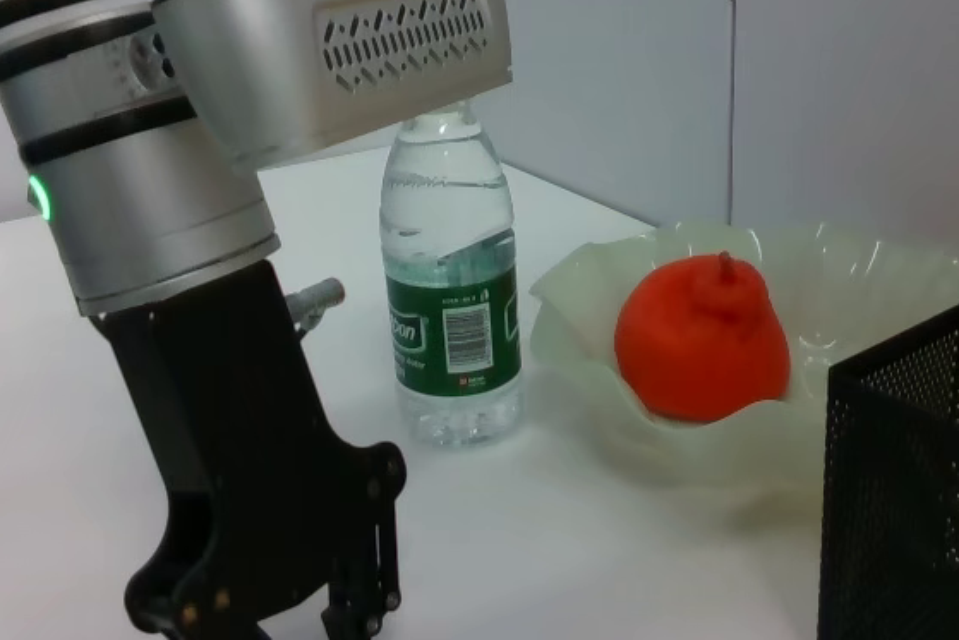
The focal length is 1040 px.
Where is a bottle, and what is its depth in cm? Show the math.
Pixel: (450, 282)
Endpoints: (386, 282), (516, 270)
Apparent size = sqrt((516 - 386)^2 + (282 - 270)^2) = 131 px
Real size ≈ 5.8 cm
Depth = focal length * real size / apparent size = 1040 * 5.8 / 131 = 46.0 cm
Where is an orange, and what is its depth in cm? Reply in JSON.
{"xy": [702, 340], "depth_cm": 47.0}
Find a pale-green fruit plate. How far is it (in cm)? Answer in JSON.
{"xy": [865, 270], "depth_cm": 54.4}
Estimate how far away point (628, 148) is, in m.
0.747
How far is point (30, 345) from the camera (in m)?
0.613
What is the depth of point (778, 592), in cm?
38.0
